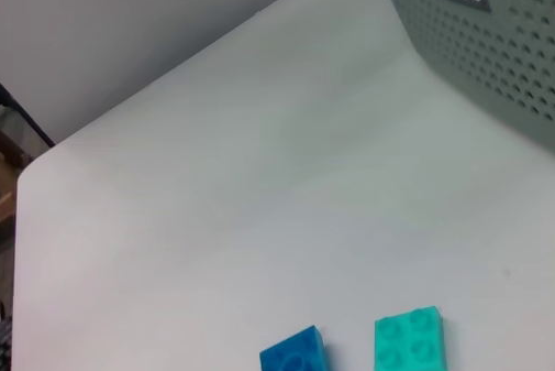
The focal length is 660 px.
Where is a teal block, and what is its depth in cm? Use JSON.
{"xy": [409, 340], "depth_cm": 30.3}
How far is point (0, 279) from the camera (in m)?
2.188
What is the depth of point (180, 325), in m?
0.400
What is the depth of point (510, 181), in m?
0.365
